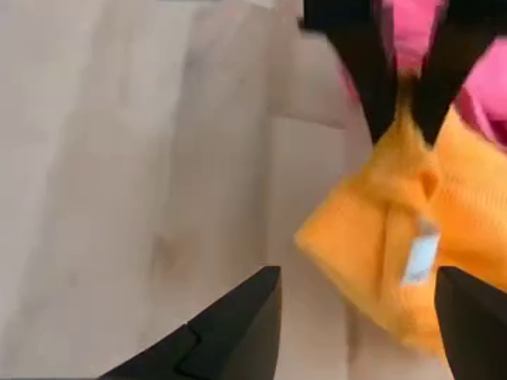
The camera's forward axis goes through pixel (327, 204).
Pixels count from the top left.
1. Locate the small tag relative to the gripper fingertips. Express the answer as x, y, z in centimetres on the camera axes x right, y up, z backward.
(2.7, 0.4, -6.0)
